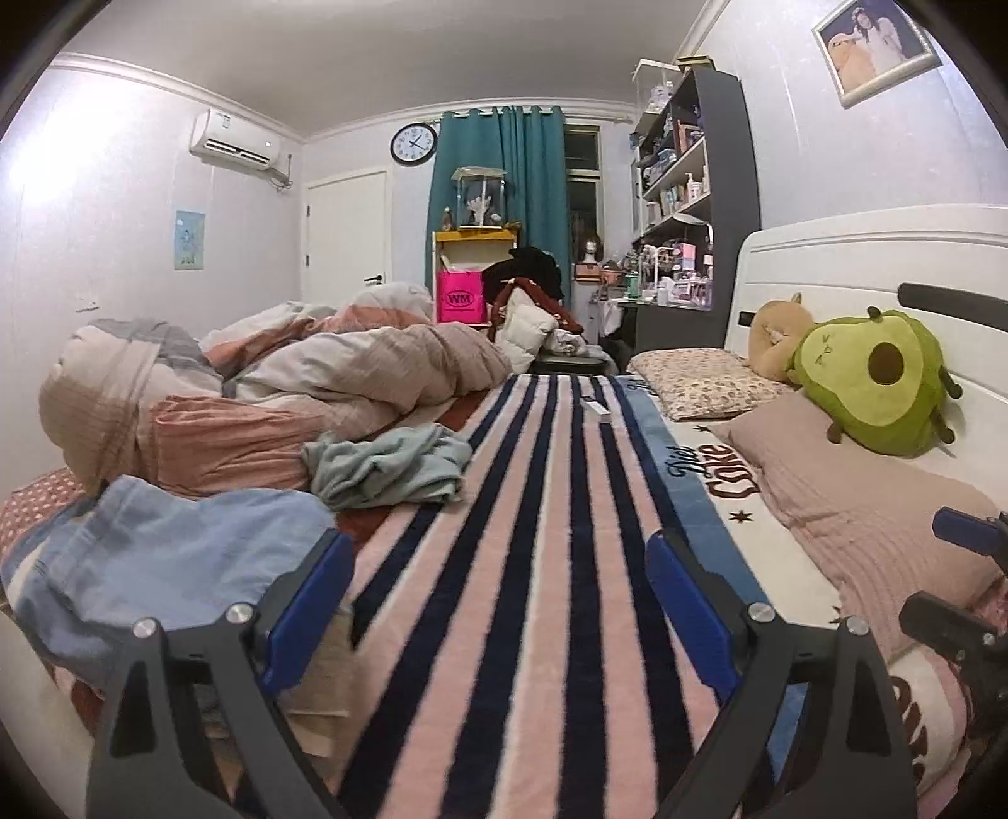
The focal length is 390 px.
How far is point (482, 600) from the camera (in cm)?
36.2
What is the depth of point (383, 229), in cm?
290.3
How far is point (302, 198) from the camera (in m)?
2.843
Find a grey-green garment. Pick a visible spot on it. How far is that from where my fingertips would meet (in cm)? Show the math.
Where the fingertips would meet: at (500, 524), depth ≈ 13.1 cm
Grey-green garment: at (411, 465), depth ≈ 54.1 cm
Ahead = object depth − fingertip depth = 54.1 − 13.1 = 41.0 cm
Right of the fingertips ≈ -12.8 cm
Down from the fingertips ≈ 2.4 cm
Straight-line distance = √(ahead² + right² + down²) = √(41.0² + (-12.8)² + 2.4²) = 43.0 cm
